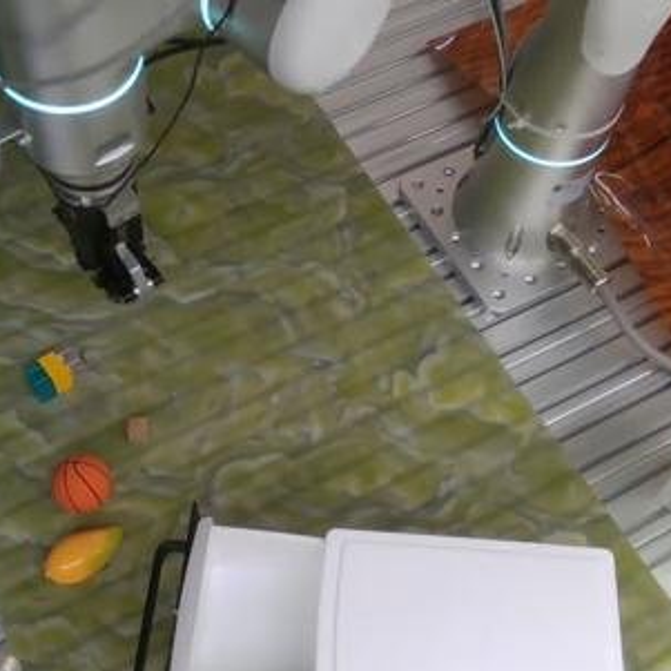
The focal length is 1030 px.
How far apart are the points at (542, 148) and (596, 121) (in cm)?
6.0
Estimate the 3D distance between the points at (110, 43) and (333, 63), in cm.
14.1
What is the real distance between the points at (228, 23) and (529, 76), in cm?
46.4
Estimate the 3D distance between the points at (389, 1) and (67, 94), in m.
0.214
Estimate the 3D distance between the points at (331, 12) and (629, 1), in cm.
38.9
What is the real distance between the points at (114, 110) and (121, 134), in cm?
2.4
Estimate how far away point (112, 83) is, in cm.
67.6
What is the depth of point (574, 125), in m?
1.028
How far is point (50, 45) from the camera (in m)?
0.625
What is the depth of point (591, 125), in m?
1.033
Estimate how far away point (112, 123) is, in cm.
70.8
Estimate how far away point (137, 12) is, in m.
0.637
